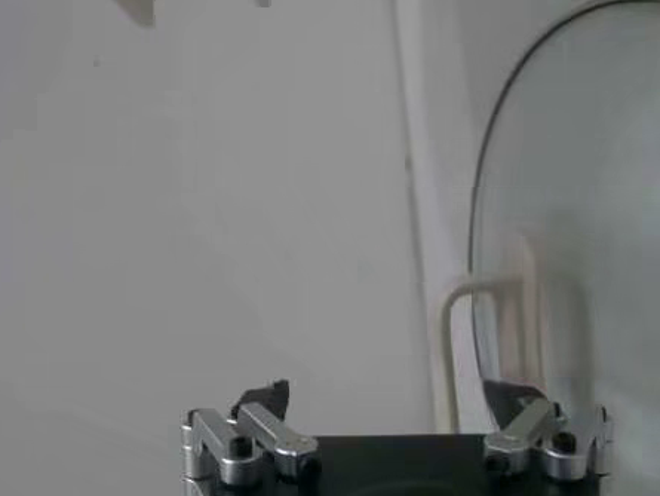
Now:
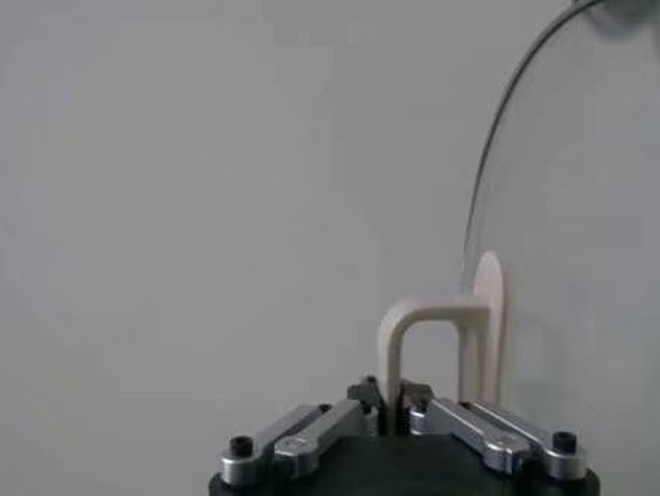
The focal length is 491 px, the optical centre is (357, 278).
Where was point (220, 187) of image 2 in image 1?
out of view
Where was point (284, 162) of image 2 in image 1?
out of view
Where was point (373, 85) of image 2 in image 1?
[44, 68]
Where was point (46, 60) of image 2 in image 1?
out of view
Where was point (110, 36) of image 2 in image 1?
out of view
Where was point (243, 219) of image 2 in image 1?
out of view
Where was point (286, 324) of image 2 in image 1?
out of view
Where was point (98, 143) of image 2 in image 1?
out of view
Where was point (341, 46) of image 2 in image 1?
[4, 22]
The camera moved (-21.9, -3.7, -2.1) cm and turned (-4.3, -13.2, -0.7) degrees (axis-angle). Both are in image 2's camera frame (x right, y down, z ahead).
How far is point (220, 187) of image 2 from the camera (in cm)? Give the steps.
Same point in image 1: out of view, so can't triangulate
Depth by eye ~ 60.8 cm
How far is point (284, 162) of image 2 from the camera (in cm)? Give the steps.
Same point in image 1: out of view, so can't triangulate
Depth by eye ~ 59.5 cm
